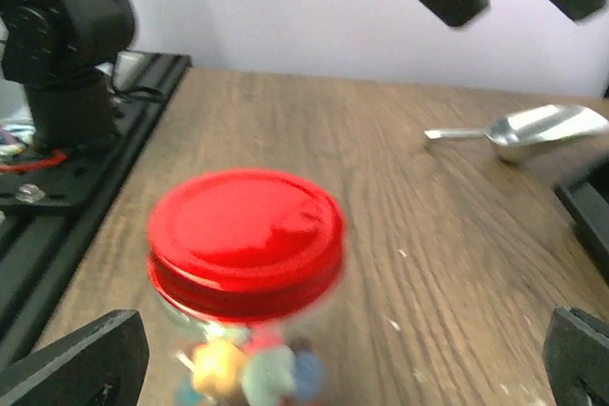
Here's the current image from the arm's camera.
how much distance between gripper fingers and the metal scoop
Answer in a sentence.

Measured at the fingertips, my distance to the metal scoop is 40.9 centimetres.

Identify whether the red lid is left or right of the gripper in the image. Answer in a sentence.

Relative to the end effector, the red lid falls on the left.

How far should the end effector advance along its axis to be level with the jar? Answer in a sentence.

In the gripper's forward direction, the gap from the tips to the jar measures 2.9 centimetres.

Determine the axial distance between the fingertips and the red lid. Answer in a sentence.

Along the tool axis, the red lid sits beyond the tool tip by 4.0 centimetres.

